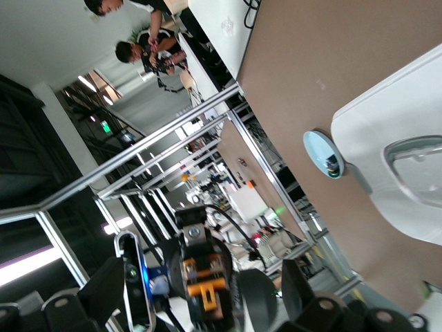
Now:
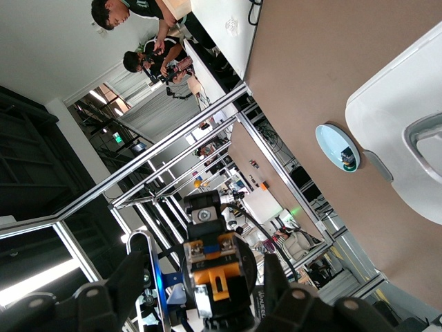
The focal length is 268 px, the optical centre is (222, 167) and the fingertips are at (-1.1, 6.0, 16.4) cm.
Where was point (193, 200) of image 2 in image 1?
[183, 215]
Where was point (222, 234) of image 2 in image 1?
[211, 254]
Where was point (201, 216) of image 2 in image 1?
[191, 233]
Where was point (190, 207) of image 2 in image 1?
[181, 220]
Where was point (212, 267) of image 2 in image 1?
[203, 282]
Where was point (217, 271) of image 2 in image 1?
[206, 285]
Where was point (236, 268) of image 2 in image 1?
[222, 283]
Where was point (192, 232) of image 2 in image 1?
[186, 251]
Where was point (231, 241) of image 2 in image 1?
[219, 260]
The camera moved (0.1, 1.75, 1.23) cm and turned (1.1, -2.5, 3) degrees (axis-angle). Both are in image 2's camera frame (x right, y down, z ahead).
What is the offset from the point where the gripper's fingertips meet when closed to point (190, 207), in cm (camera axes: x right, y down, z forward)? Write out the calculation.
Match in image 1: (181, 220)
Lens distortion: small
Corrected for the turn = (181, 220) rotated by (-1.1, 2.5, -3) degrees = (196, 227)
Disparity in y = 227 - 207 = 20 px
Pixels from centre = 227 - 167 = 60 px
Depth = (focal length · move down - pixels from centre · move ahead) / disparity = (268 · 1.75 - 60 · 1.23) / 20 = (469 - 73.8) / 20 = 395.2 / 20 = 19.8 cm
Right of the camera = (x - centre x) · depth / focal length = (190 - 222) · 19.8 / 268 = -2.4 cm
Down from the camera = (y - centre y) · depth / focal length = (207 - 167) · 19.8 / 268 = 3.0 cm
Offset = (right, down, depth) - fingertips = (-2.4, 3.0, 19.8) - (-1.1, 6.0, 16.4) = (-1.3, -3.0, 3.4) cm
Is that point where the fingertips would close? no
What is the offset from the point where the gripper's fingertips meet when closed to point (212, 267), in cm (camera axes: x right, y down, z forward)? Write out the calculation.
Match in image 1: (203, 282)
Lens distortion: small
Corrected for the turn = (203, 282) rotated by (-1.1, 2.5, -3) degrees = (221, 288)
Disparity in y = 288 - 267 = 21 px
Pixels from centre = 288 - 167 = 121 px
Depth = (focal length · move down - pixels from centre · move ahead) / disparity = (268 · 1.75 - 121 · 1.23) / 21 = (469 - 148.83) / 21 = 320.17 / 21 = 15.2 cm
Right of the camera = (x - centre x) · depth / focal length = (212 - 222) · 15.2 / 268 = -0.6 cm
Down from the camera = (y - centre y) · depth / focal length = (267 - 167) · 15.2 / 268 = 5.7 cm
Offset = (right, down, depth) - fingertips = (-0.6, 5.7, 15.2) - (-1.1, 6.0, 16.4) = (0.5, -0.3, -1.2) cm
Is that point where the fingertips would close? yes
